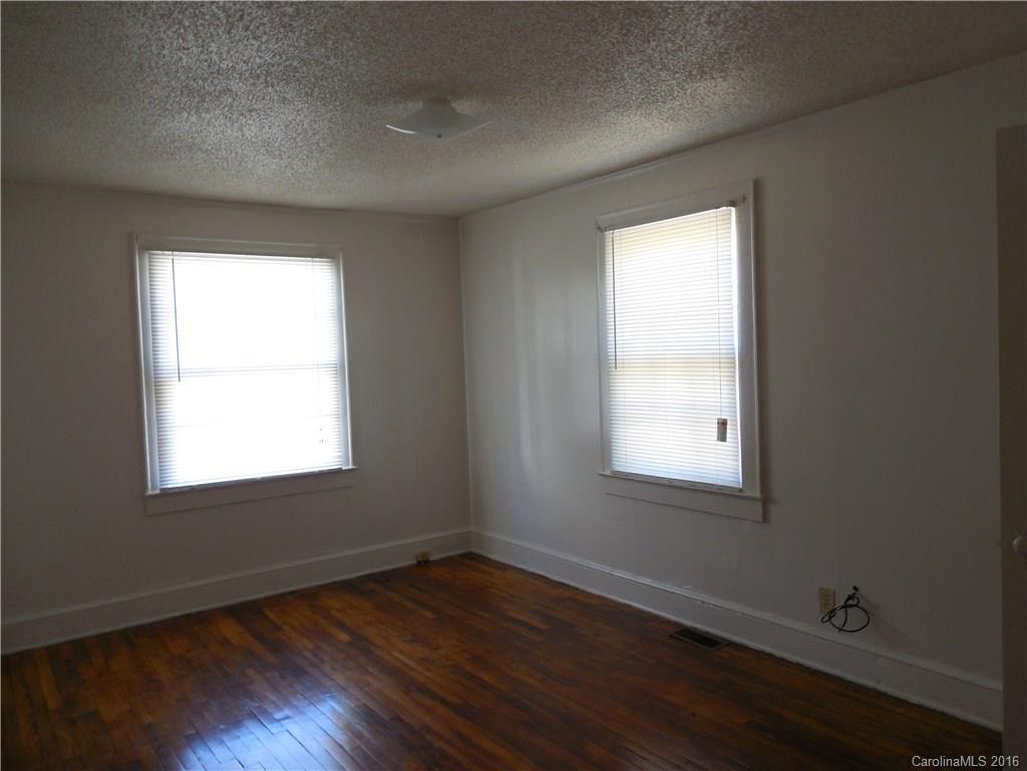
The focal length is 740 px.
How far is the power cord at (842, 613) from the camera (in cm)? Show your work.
Edge pixels: (820, 622), (858, 588)
Actual span ≈ 21.8 cm
Span in pixels = √((858 − 820)² + (622 − 588)²) = 51 px
Distance from the camera = focal length × actual span ÷ span in pixels = 740 × 21.8 ÷ 51 = 316.3 cm
